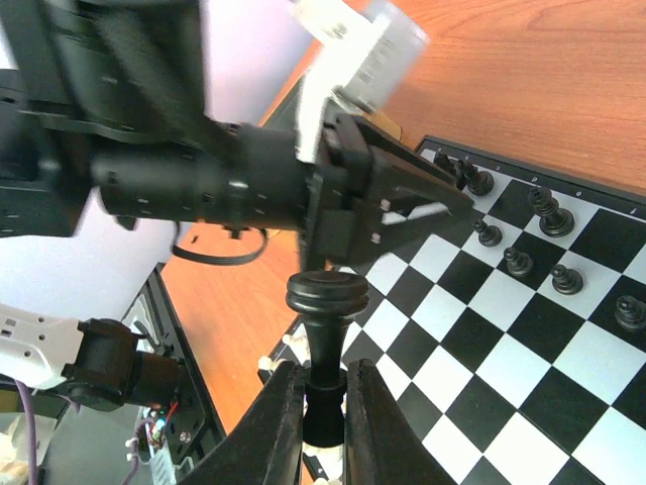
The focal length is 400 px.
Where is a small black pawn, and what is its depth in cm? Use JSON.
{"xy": [490, 234], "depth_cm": 27.3}
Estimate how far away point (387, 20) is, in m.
0.160
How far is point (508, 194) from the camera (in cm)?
28.4
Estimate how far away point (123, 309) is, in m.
0.768
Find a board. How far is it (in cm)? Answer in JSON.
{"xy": [517, 378], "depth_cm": 22.9}
